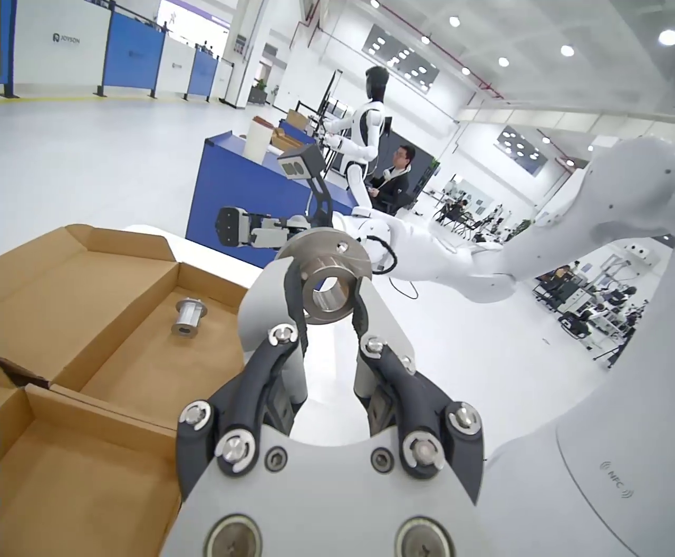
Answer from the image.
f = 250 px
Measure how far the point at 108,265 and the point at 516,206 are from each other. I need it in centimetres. 810.4 centimetres
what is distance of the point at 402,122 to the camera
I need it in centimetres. 645.4 centimetres
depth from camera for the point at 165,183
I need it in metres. 2.209 metres
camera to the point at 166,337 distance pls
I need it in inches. 18.0 inches
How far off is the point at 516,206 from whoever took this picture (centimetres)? 630.8 centimetres
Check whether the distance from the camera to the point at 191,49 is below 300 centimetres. No
